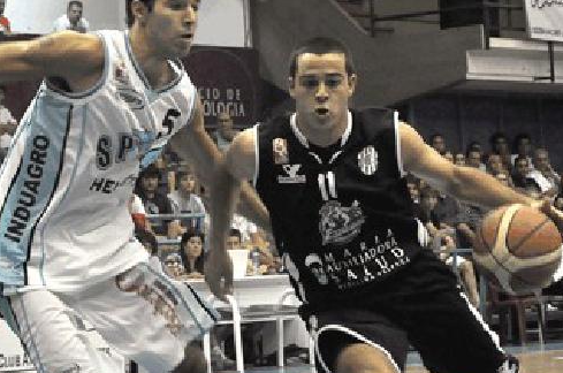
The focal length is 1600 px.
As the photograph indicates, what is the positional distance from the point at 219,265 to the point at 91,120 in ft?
2.91

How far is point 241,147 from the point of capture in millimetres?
5943

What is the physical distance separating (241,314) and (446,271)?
11.1 m

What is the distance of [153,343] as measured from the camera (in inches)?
224

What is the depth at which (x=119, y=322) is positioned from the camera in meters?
5.72

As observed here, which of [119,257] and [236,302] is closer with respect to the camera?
[119,257]

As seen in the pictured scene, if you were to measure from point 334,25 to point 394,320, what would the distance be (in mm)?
18853

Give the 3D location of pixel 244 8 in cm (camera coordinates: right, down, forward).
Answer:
(-56, -272, 2445)

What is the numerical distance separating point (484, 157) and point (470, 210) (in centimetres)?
373

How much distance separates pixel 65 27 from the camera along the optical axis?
19286mm

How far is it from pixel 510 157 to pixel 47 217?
1961cm

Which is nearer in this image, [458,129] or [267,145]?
[267,145]

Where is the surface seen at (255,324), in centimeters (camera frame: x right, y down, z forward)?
(-30, 155, 1804)

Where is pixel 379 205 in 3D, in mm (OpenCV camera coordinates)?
(350, 68, 5745)

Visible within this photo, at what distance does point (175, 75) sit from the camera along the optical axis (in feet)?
19.3

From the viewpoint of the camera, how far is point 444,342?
18.5ft

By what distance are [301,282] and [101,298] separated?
0.72 metres

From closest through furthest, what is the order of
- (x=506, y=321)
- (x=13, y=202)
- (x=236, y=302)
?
(x=13, y=202)
(x=236, y=302)
(x=506, y=321)

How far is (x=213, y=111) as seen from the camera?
22.2 m

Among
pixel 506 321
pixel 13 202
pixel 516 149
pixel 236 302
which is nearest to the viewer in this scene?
pixel 13 202

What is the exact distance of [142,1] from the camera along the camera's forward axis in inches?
229

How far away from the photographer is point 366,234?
570cm

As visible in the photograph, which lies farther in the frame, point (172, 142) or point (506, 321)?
point (506, 321)
